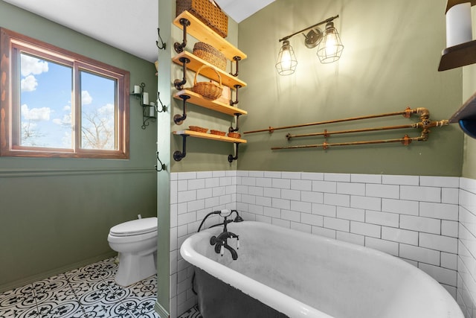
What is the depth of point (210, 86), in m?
1.536
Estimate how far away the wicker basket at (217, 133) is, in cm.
170.8
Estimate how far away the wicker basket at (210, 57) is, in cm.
164.7
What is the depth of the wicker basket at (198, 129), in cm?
159.4
